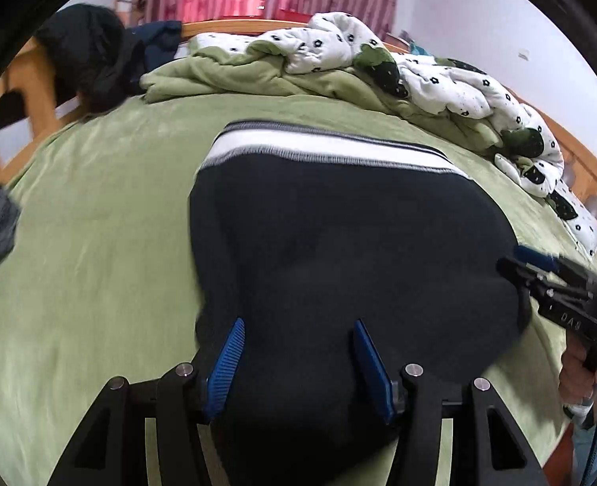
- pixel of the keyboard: not in frame
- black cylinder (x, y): not in view
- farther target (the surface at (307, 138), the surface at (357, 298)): the surface at (307, 138)
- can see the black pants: true
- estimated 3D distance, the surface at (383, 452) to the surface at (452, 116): 86.8 cm
